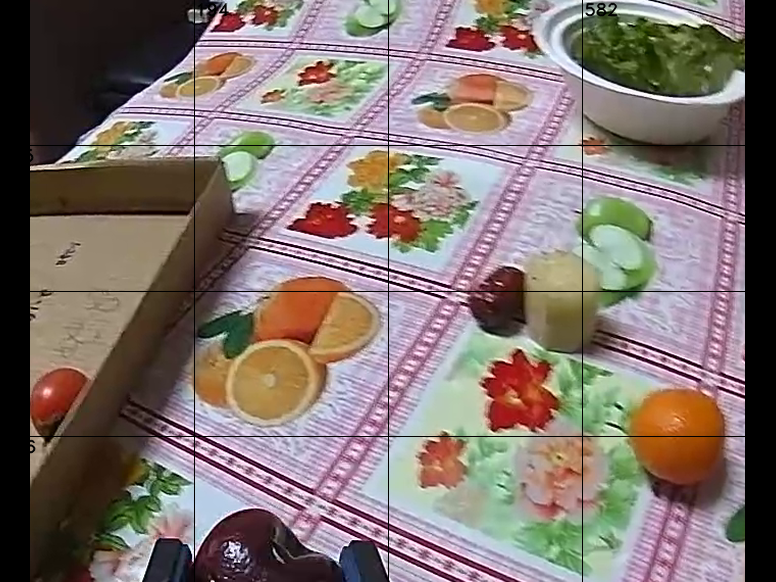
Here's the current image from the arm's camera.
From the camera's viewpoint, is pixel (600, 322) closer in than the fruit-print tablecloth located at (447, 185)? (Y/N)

Y.

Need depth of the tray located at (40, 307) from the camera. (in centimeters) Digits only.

31

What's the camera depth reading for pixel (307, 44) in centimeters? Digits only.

54

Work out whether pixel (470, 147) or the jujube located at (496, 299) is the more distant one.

pixel (470, 147)

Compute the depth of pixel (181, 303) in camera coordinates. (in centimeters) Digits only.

31

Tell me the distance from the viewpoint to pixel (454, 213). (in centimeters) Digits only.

34

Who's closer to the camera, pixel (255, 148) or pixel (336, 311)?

pixel (336, 311)

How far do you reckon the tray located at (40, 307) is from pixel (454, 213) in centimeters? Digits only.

24

